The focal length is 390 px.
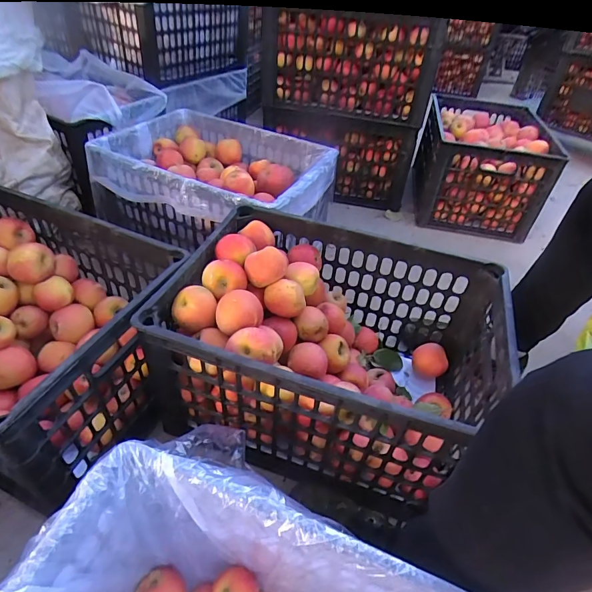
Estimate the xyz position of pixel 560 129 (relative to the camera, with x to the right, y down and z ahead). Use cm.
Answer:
(111.0, -70.1, 163.4)

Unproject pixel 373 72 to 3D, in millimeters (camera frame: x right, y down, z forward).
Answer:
(210, -609, 1059)

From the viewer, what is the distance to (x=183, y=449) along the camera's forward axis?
1.275 feet

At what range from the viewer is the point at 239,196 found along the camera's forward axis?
2.522 ft

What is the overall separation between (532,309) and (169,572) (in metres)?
0.69

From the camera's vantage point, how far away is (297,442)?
57.1cm

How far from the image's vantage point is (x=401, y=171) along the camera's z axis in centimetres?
127.6

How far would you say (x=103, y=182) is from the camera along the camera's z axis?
89.3 centimetres

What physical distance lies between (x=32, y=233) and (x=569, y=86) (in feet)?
6.52

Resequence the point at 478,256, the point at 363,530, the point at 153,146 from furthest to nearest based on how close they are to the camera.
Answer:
the point at 478,256, the point at 153,146, the point at 363,530

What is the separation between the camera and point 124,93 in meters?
1.25

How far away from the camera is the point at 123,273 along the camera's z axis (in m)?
0.71

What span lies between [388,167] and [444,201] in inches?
8.14

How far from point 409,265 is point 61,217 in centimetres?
61.6

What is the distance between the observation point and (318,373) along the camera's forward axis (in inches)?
23.54

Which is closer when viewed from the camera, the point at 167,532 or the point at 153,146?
the point at 167,532

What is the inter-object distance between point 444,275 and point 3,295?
2.445 feet

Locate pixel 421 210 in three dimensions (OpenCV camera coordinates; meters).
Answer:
(0.411, -0.280, 1.273)

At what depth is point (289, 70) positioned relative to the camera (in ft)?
3.67

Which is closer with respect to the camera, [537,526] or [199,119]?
[537,526]

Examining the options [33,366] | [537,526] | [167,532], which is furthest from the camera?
[33,366]

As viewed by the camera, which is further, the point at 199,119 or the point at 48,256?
the point at 199,119

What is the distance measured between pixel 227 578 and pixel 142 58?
136.8 cm
